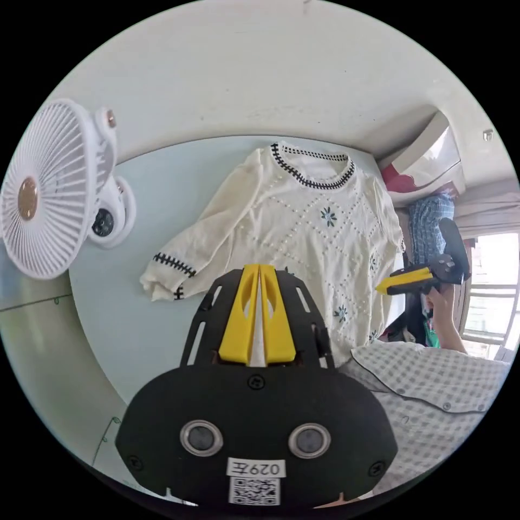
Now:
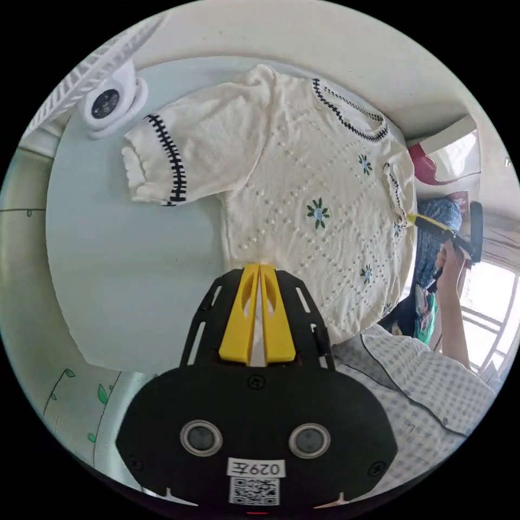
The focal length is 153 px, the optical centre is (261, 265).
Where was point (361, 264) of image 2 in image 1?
[332, 307]
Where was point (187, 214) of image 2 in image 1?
[189, 301]
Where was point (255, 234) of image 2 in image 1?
hidden
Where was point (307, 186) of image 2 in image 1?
[273, 262]
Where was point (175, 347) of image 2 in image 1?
hidden
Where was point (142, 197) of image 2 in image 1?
[157, 298]
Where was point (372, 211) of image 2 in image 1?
[340, 258]
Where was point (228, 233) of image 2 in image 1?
hidden
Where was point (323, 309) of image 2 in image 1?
hidden
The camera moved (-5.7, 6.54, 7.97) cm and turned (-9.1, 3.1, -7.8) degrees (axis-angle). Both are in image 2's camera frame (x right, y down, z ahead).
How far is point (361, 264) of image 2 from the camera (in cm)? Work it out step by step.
Match in image 1: (332, 307)
Lens distortion: too large to triangulate
Depth ~ 26.1 cm
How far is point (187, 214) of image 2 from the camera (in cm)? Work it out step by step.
Match in image 1: (189, 301)
Lens distortion: too large to triangulate
Depth ~ 16.3 cm
